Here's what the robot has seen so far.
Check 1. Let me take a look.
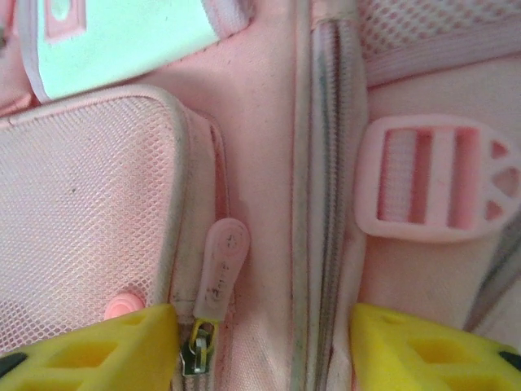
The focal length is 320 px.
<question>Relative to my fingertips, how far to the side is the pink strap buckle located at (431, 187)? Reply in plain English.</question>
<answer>45 millimetres right, approximately.</answer>
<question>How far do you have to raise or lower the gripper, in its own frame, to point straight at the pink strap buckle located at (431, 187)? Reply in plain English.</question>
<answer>Roughly 38 millimetres up.</answer>
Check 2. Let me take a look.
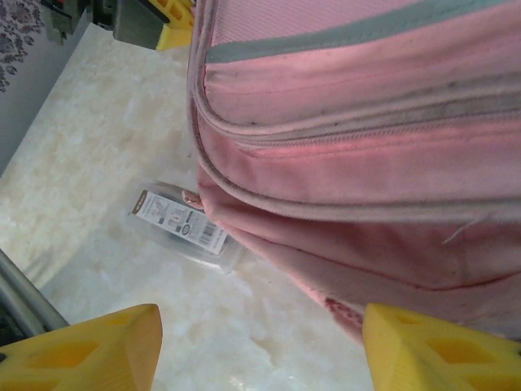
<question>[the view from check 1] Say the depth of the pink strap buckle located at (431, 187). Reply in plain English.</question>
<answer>The depth is 84 millimetres.</answer>
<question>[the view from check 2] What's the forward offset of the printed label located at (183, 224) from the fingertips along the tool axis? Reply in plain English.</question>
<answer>152 millimetres.</answer>
